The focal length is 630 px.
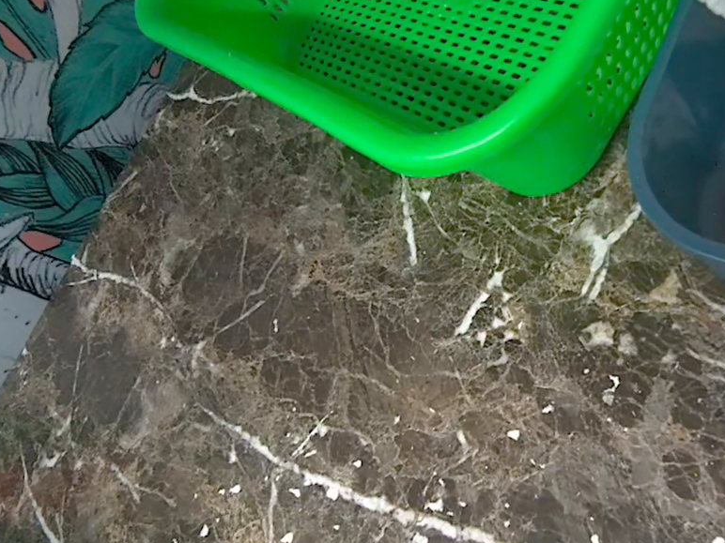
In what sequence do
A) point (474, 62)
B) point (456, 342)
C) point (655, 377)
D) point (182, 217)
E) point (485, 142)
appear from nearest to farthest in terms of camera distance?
point (485, 142) < point (655, 377) < point (456, 342) < point (474, 62) < point (182, 217)

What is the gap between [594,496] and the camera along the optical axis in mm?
248

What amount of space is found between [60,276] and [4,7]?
22.0 centimetres

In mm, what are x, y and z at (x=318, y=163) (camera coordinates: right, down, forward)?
(-24, -67, 455)

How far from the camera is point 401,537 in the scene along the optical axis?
305mm

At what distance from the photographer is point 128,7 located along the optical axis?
0.654 meters

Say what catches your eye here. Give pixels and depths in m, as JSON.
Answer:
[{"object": "marble table", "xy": [497, 472], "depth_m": 0.283}]

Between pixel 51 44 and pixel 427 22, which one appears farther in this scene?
pixel 51 44

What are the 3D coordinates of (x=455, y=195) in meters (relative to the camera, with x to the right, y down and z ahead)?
(0.056, -0.040, 0.362)

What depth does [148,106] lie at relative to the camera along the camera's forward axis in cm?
69.1

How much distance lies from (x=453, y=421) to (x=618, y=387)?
8.7 centimetres

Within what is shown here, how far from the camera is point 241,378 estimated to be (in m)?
0.426

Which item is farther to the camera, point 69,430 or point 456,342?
point 69,430

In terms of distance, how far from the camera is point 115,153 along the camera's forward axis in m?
0.684

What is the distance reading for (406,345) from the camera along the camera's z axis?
1.137ft

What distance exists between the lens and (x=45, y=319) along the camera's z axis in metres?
0.622

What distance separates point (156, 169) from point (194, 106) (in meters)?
0.059

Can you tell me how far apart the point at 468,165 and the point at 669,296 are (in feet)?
0.350
